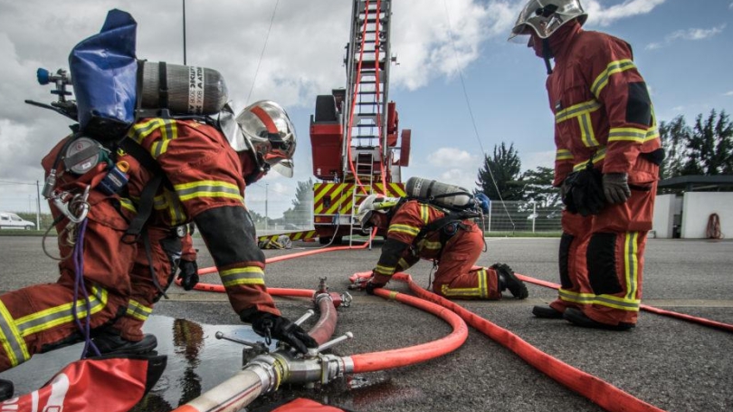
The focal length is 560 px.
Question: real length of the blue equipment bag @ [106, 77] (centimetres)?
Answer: Approximately 40.7 cm.

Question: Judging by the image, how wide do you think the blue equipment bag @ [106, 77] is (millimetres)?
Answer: It measures about 204 mm.

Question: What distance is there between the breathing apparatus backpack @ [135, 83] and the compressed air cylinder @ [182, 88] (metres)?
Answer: Approximately 0.159 m.

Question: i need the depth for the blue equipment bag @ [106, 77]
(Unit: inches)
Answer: Depth: 69.0 in.

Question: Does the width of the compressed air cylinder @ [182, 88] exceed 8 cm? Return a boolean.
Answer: True

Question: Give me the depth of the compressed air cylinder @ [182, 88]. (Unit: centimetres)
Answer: Around 193.8 cm.

